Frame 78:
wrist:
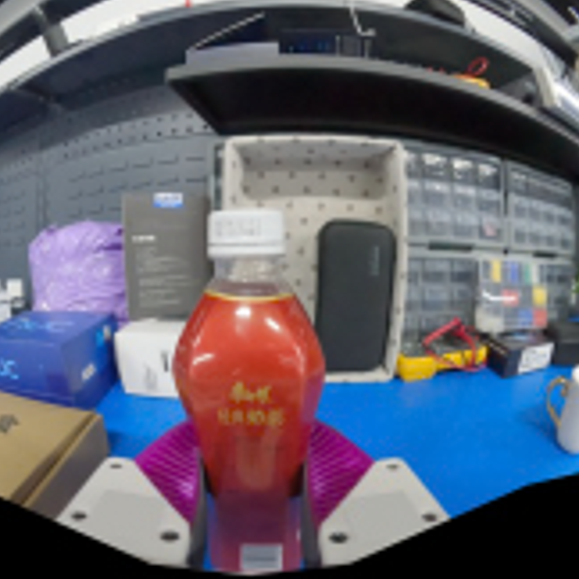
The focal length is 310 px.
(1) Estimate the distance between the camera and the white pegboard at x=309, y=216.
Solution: Around 18.9 in
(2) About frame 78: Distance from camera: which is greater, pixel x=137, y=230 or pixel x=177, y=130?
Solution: Pixel x=177, y=130
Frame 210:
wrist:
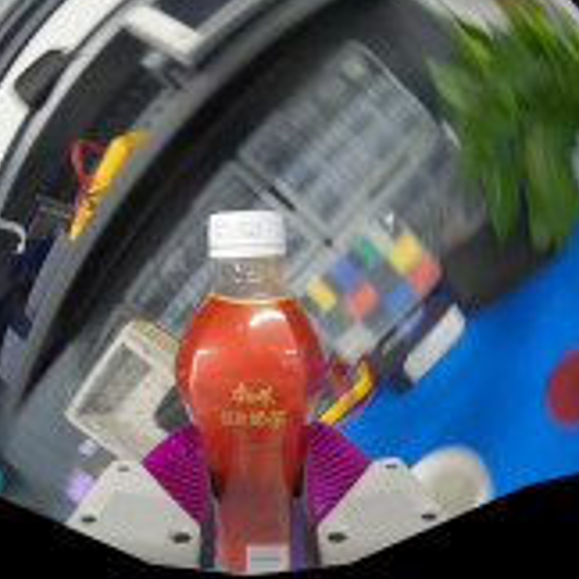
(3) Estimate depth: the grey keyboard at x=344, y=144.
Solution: Around 16.6 in
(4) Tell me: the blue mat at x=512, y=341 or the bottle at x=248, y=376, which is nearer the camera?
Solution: The bottle
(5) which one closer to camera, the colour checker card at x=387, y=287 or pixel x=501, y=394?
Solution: Pixel x=501, y=394
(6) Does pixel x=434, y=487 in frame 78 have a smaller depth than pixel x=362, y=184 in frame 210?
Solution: Yes
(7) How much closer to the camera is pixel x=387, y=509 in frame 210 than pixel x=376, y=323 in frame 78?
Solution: 14.3 in
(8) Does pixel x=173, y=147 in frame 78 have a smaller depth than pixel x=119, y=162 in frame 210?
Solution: No
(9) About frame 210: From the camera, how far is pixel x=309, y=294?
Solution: Around 17.6 in
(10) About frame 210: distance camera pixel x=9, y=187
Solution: Around 12.8 in
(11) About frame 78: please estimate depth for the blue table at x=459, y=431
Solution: Around 11.9 in
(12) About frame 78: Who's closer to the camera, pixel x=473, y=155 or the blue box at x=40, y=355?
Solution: The blue box at x=40, y=355
